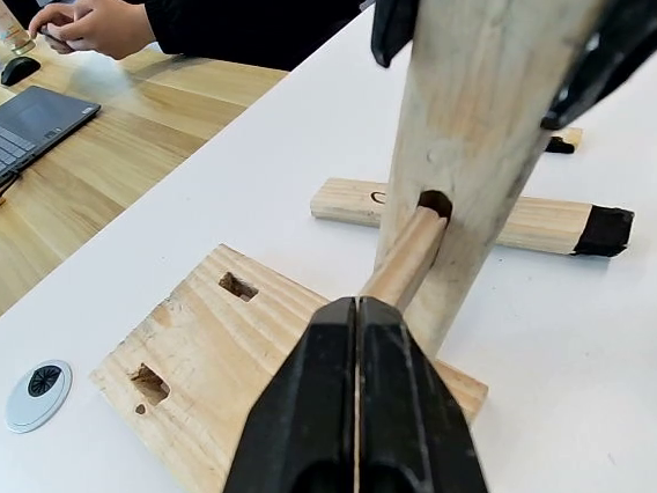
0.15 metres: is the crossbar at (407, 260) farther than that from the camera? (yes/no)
No.
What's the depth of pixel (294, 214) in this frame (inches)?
Approx. 13.3 inches.
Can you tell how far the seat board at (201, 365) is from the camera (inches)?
Approx. 8.4 inches.
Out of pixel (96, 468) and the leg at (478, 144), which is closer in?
The leg at (478, 144).
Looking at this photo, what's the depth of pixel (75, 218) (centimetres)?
Approx. 44.0 centimetres.
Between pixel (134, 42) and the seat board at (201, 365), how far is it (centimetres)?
Approx. 63.1 centimetres.
